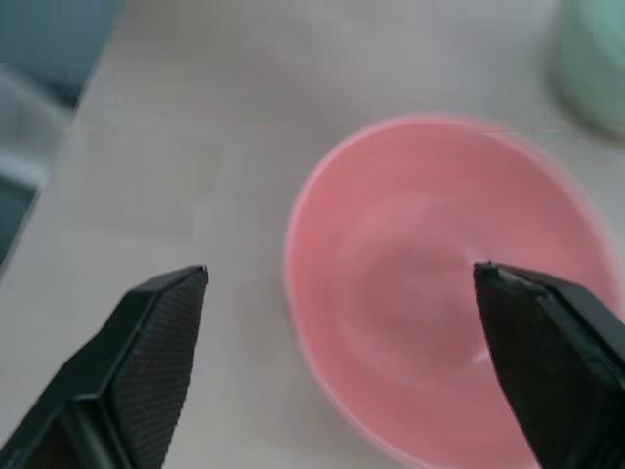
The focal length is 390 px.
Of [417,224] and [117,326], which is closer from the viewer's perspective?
[117,326]

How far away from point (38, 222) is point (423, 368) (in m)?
0.196

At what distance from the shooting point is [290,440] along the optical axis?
6.21 inches

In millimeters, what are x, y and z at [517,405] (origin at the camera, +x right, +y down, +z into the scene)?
(44, 36, 80)

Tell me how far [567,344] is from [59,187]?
21.3cm

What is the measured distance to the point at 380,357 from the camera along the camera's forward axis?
7.09 inches

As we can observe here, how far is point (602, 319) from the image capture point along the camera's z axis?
0.066 meters

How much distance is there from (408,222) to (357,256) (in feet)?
0.115

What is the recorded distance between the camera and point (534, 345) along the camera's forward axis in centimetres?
7.3

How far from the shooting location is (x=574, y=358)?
6.3cm

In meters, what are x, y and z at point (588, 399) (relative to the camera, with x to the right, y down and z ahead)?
(0.044, 0.026, 0.060)

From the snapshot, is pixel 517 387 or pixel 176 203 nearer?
pixel 517 387

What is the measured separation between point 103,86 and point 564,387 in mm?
239

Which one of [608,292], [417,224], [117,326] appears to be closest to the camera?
[117,326]

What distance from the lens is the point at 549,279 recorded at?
78mm

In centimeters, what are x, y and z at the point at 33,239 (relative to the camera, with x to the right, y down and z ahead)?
(-12.9, 0.3, 18.0)

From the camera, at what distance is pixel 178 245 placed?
188mm

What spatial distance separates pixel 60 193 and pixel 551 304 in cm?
20.7

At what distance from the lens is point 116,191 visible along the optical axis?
0.635ft

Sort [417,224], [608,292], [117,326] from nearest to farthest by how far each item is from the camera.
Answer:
[117,326], [608,292], [417,224]

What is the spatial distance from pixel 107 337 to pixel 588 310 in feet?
0.275

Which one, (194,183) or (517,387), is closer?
(517,387)

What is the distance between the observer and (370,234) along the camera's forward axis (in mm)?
199
